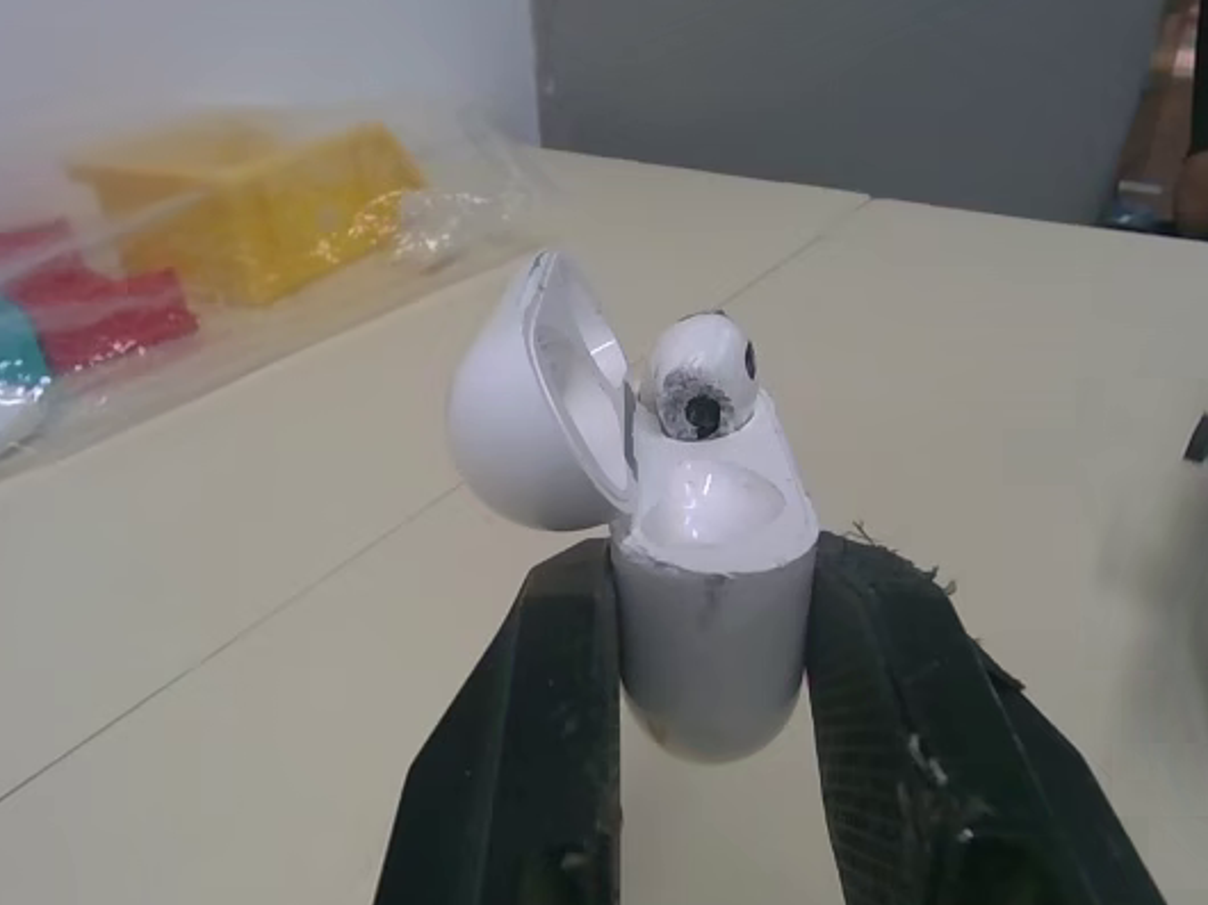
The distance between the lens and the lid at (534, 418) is 3 inches.
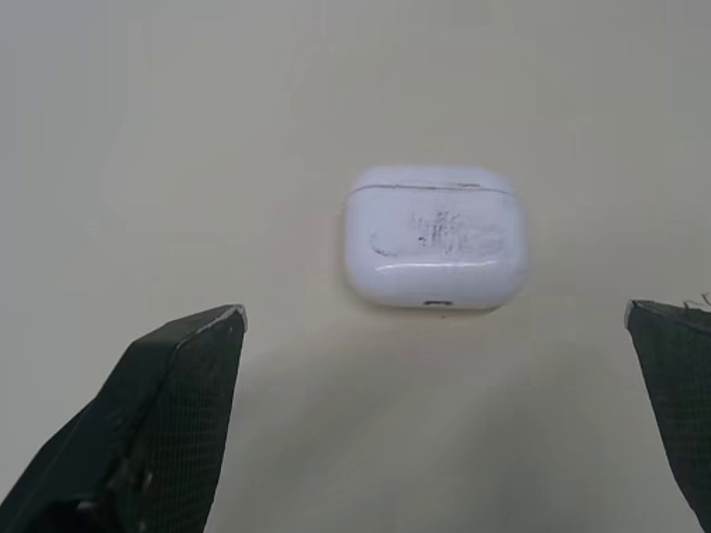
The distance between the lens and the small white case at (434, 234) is 6 inches.
